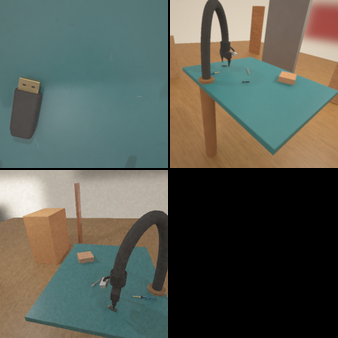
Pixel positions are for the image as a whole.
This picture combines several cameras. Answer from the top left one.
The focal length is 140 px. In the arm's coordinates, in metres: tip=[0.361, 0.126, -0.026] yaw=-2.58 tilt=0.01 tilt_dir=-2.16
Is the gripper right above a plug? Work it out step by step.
Plug: pixel (25, 108)
Going straight down, the gripper lands at: (77, 115)
Offset right in the picture ≈ -0.035 m
Offset up in the picture ≈ 0.012 m
Picture right, in the arm's axes = (cos(yaw), sin(yaw)) = (cos(-2.58), sin(-2.58)) = (-0.846, -0.533)
Picture up, in the arm's axes = (-sin(yaw), cos(yaw)) = (0.533, -0.846)
Move = offset right × picture right + offset up × picture up = -0.035 × (-0.846, -0.533) + 0.012 × (0.533, -0.846) = (0.036, 0.009) m
Target = tip + move = (0.361, 0.126) + (0.036, 0.009) = (0.397, 0.135) m
Length of the move = √(0.036² + 0.009²) = 0.037 m
Lined up (within 0.02 m)? 0.037 ≥ 0.02, so no
